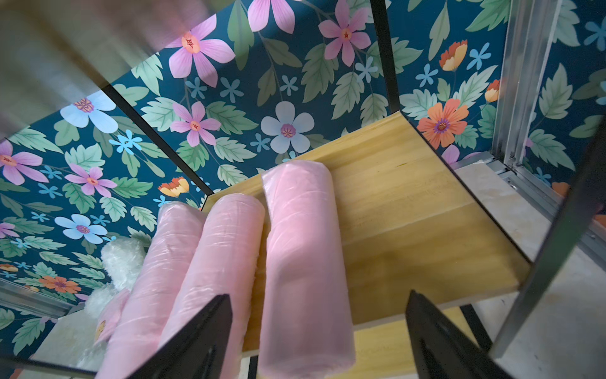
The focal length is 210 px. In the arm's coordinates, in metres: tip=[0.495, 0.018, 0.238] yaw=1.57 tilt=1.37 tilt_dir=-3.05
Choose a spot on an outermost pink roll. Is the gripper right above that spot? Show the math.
Outermost pink roll: at (308, 221)
Going straight down, the gripper lands at: (344, 330)
Offset right in the image ≈ -0.013 m
Offset up in the image ≈ 0.058 m
Image right, in the arm's axes = (cos(yaw), sin(yaw)) = (cos(1.57), sin(1.57)) = (0.001, 1.000)
Image up, in the arm's axes = (-sin(yaw), cos(yaw)) = (-1.000, 0.001)
Move = offset right × image right + offset up × image up = -0.013 × (0.001, 1.000) + 0.058 × (-1.000, 0.001) = (-0.058, -0.013) m
New position = tip + move = (0.495, 0.018) + (-0.058, -0.013) = (0.437, 0.005) m
Distance to move = √((-0.058)² + (-0.013)²) = 0.059 m
Lined up (within 0.02 m)? 0.059 ≥ 0.02, so no
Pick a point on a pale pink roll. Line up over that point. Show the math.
Pale pink roll: at (224, 262)
Going straight down, the gripper lands at: (344, 330)
Offset right in the image ≈ -0.077 m
Offset up in the image ≈ 0.042 m
Image right, in the arm's axes = (cos(yaw), sin(yaw)) = (cos(1.57), sin(1.57)) = (0.001, 1.000)
Image up, in the arm's axes = (-sin(yaw), cos(yaw)) = (-1.000, 0.001)
Move = offset right × image right + offset up × image up = -0.077 × (0.001, 1.000) + 0.042 × (-1.000, 0.001) = (-0.042, -0.077) m
New position = tip + move = (0.495, 0.018) + (-0.042, -0.077) = (0.453, -0.059) m
Distance to move = √((-0.042)² + (-0.077)²) = 0.088 m
Lined up before moving (within 0.02 m)? 0.088 ≥ 0.02, so no
